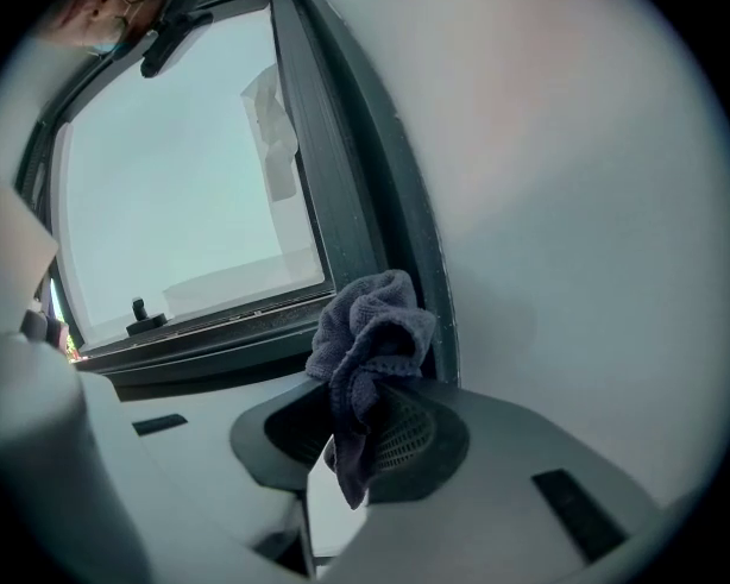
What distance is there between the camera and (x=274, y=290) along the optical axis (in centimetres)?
27.4

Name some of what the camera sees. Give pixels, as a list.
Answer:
- cloth (369,341)

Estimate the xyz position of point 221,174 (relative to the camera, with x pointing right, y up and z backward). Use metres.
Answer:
(-0.247, 0.202, -0.222)

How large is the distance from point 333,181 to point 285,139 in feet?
0.553

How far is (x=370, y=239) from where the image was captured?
4.34 inches

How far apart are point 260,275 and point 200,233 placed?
0.455ft

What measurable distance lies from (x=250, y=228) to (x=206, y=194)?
0.363ft

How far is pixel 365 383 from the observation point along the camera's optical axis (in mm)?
85

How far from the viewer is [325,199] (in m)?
0.103

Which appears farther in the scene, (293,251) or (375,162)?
(293,251)

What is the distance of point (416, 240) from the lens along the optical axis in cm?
9.4

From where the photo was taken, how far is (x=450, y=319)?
10.1cm

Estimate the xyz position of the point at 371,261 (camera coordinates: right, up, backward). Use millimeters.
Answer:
(4, 20, -117)

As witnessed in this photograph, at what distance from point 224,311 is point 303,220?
7.68 inches

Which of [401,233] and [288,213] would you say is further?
[288,213]

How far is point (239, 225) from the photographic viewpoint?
253mm

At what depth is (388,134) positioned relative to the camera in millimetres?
83
